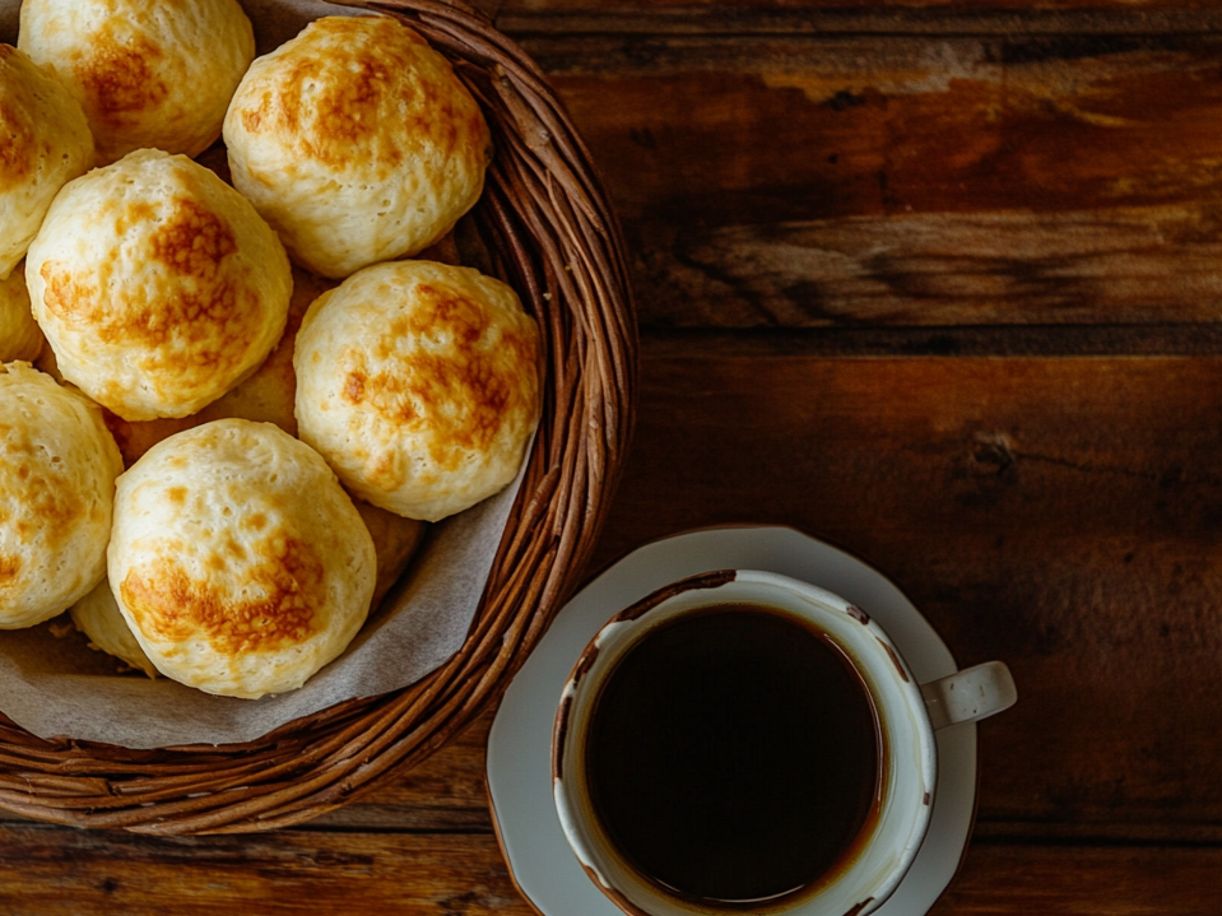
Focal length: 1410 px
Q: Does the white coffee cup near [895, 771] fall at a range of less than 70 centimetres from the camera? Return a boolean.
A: true
